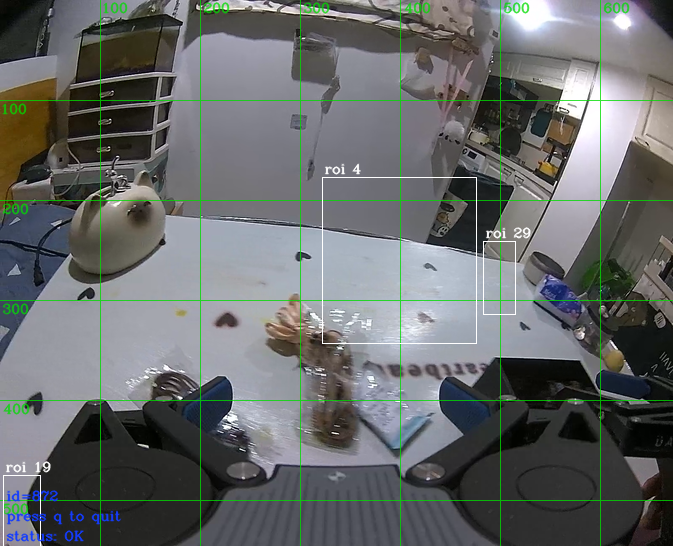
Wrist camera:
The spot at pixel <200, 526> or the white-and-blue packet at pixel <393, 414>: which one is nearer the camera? The spot at pixel <200, 526>.
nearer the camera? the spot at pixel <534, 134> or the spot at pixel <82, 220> The spot at pixel <82, 220>.
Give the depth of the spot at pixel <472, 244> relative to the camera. 1535 millimetres.
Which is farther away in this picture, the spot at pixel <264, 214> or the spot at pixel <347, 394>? The spot at pixel <264, 214>.
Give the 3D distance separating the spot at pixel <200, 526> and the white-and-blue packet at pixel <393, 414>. 308 millimetres.
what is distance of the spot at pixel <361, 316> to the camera 450 millimetres.
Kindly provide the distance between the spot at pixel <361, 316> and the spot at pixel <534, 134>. 3079 millimetres.
